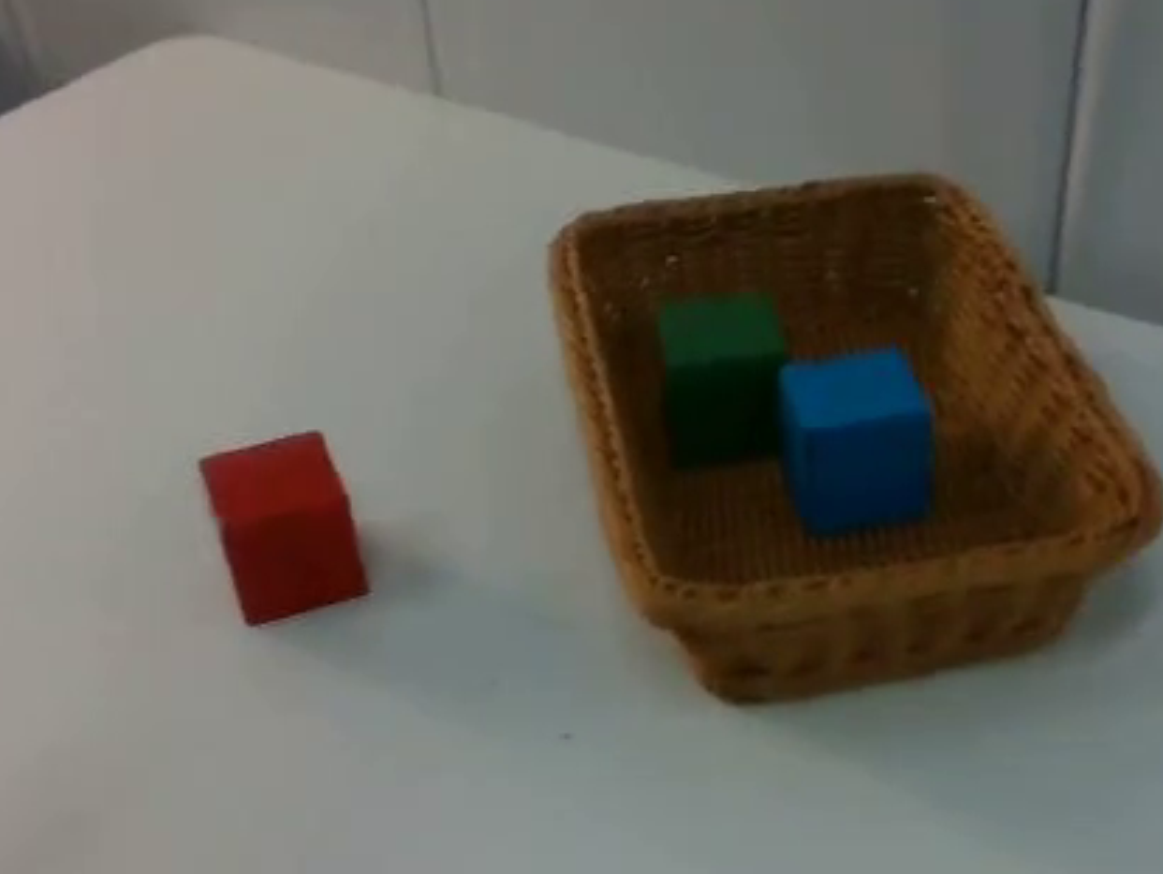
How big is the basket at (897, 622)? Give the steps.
True size: about 19.7 cm
Edges: (594, 481), (1090, 369)
Size in the image = sqrt((1090 - 594)^2 + (481 - 369)^2) = 508 px
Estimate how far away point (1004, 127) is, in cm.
82.7
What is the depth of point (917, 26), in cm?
82.1
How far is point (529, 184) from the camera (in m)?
0.940
